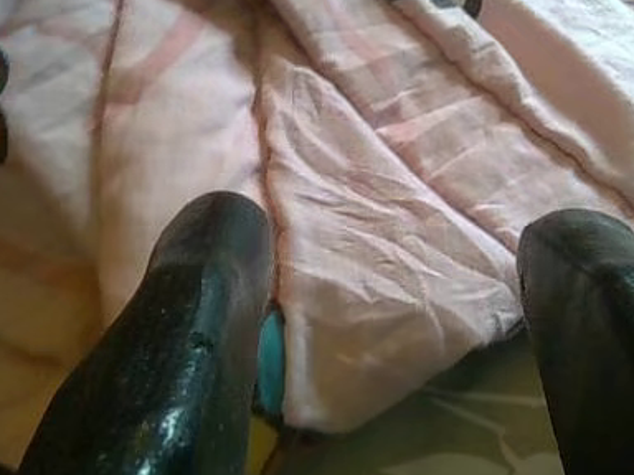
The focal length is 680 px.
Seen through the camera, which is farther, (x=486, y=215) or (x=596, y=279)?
(x=486, y=215)

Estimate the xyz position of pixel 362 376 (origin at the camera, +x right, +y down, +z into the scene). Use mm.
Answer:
(14, 44, 211)

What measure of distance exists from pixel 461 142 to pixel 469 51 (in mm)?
45

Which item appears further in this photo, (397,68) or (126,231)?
(397,68)

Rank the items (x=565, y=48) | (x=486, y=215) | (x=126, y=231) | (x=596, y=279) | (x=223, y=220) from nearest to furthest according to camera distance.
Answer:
(x=596, y=279)
(x=223, y=220)
(x=126, y=231)
(x=486, y=215)
(x=565, y=48)

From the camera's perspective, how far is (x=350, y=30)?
0.865 feet

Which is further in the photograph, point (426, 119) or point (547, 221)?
point (426, 119)

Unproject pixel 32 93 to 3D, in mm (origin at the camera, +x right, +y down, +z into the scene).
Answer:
(-94, -48, 218)

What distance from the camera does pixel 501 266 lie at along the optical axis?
9.06 inches

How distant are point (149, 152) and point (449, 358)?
11.9cm

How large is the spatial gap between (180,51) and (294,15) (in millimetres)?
48

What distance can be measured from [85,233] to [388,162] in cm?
10.6

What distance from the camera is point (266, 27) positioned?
260mm

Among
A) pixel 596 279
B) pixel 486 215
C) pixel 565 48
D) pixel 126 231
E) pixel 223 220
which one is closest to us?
pixel 596 279

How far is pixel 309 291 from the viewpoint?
8.22 inches

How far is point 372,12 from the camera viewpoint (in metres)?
0.271

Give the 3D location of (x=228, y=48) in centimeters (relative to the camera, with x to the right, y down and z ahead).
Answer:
(-3.4, -7.2, 24.9)

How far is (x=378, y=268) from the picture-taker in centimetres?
21.7

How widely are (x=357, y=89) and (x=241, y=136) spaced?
53mm

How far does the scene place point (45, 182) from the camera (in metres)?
0.214

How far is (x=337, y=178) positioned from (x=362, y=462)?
11.4 centimetres

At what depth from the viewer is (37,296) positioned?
22.1cm

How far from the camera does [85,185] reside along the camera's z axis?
0.698ft
